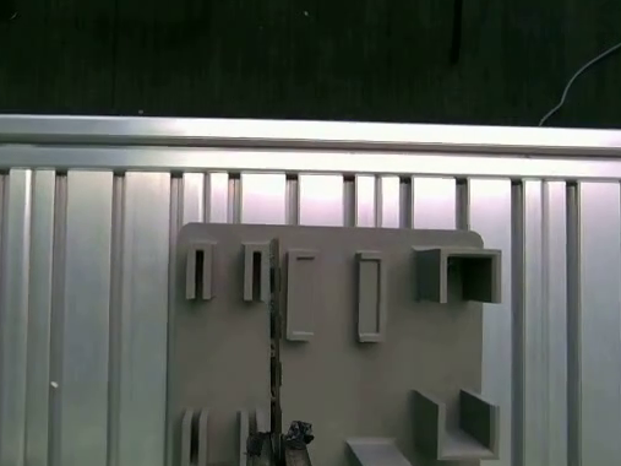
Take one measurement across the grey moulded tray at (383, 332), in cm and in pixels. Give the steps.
Physical size ≈ 21.0 cm
Edge pixels: (169, 361), (480, 370)
Size in the image = √((480 − 169)² + (370 − 361)²) = 311 px
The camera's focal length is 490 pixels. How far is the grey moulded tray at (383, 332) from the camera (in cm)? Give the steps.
Depth = focal length × physical size ÷ size in the image = 490 × 21.0 ÷ 311 = 33.1 cm
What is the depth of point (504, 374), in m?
0.333
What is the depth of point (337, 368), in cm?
32.4
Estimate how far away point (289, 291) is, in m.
0.313
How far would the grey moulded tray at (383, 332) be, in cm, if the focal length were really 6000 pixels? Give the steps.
Depth = focal length × physical size ÷ size in the image = 6000 × 21.0 ÷ 311 = 405.1 cm
